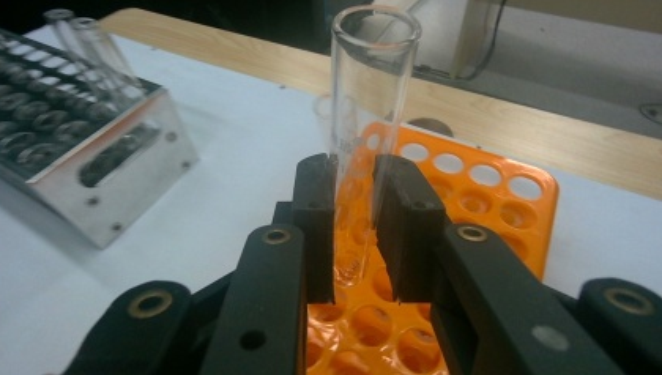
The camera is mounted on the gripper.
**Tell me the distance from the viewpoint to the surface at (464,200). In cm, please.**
19.7 centimetres.

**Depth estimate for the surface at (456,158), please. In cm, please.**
21.9 centimetres.

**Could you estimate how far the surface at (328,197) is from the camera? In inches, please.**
3.3 inches.

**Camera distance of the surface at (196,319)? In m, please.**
0.062 metres.

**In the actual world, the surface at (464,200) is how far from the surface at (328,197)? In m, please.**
0.138 metres.

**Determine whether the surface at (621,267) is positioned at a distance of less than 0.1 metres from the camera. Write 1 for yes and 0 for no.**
0

